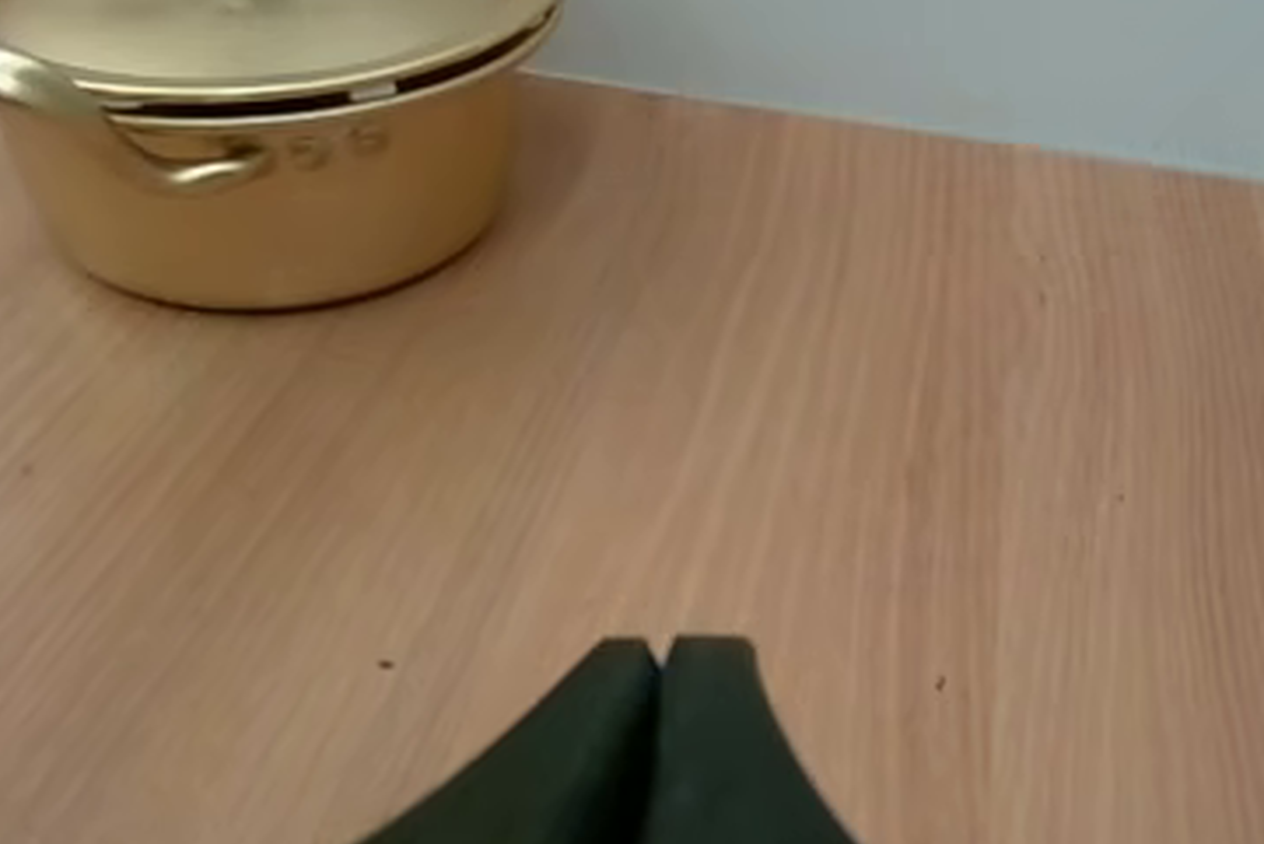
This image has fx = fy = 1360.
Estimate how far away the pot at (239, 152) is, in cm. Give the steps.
Physical size ~ 13.9 cm
Edges: (2, 138), (562, 8)
Size in pixels = sqrt((562 - 2)**2 + (138 - 8)**2) = 575 px
Depth = focal length * physical size / size in pixels = 1360 * 13.9 / 575 = 32.9 cm
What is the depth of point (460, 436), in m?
0.330
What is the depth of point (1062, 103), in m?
0.477
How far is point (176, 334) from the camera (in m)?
0.351
